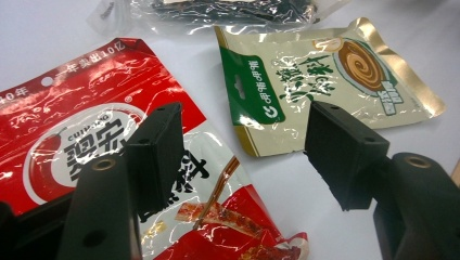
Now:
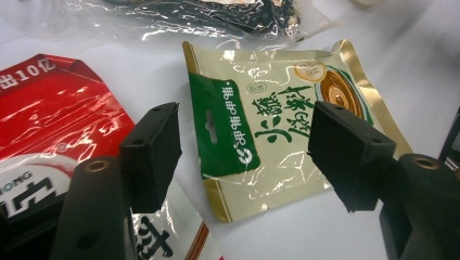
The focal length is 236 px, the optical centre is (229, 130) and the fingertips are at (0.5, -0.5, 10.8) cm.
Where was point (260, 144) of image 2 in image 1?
[284, 103]
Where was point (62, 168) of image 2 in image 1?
[128, 112]
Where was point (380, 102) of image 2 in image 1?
[402, 64]
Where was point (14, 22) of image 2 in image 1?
[99, 31]
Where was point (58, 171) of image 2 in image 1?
[125, 114]
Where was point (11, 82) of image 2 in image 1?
[97, 58]
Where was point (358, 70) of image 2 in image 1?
[377, 40]
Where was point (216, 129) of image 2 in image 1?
[243, 88]
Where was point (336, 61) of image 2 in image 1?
[354, 34]
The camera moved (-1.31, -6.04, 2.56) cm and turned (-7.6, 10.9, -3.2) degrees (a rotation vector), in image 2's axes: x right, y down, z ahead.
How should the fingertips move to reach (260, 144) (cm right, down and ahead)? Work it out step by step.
Same point in image 1: (284, 103)
Lens distortion: small
With the camera's turn undone = (284, 103) rotated by (7.6, -10.9, 3.2) degrees = (241, 74)
Shift in y = 74 − 144 = -70 px
Pixels from centre = 74 − 130 = -56 px
Depth = (focal length × move down − pixels from centre × move ahead) ÷ shift = (236 × (-6.04) − (-56) × 2.56) ÷ (-70) = (-1425.44 − (-143.36)) ÷ (-70) = -1282.08 ÷ (-70) = 18.3 cm
Right of the camera = (x − centre x) × depth ÷ focal length = (260 − 229) × 18.3 ÷ 236 = 2.4 cm
Down from the camera = (y − centre y) × depth ÷ focal length = (144 − 130) × 18.3 ÷ 236 = 1.1 cm
Offset = (right, down, depth) − fingertips = (2.4, 1.1, 18.3) − (0.5, -0.5, 10.8) = (1.9, 1.6, 7.5) cm
Between the fingers? no
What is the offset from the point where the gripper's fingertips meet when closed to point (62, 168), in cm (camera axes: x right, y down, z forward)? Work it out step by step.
Same point in image 1: (128, 112)
Lens distortion: small
With the camera's turn undone = (128, 112) rotated by (7.6, -10.9, 3.2) degrees = (69, 68)
Shift in y = 68 − 168 = -100 px
Pixels from centre = 68 − 130 = -62 px
Depth = (focal length × move down − pixels from centre × move ahead) ÷ shift = (236 × (-6.04) − (-62) × 2.56) ÷ (-100) = (-1425.44 − (-158.72)) ÷ (-100) = -1266.72 ÷ (-100) = 12.7 cm
Right of the camera = (x − centre x) × depth ÷ focal length = (62 − 229) × 12.7 ÷ 236 = -9.0 cm
Down from the camera = (y − centre y) × depth ÷ focal length = (168 − 130) × 12.7 ÷ 236 = 2.0 cm
Offset = (right, down, depth) − fingertips = (-9.0, 2.0, 12.7) − (0.5, -0.5, 10.8) = (-9.5, 2.5, 1.9) cm
Between the fingers? no
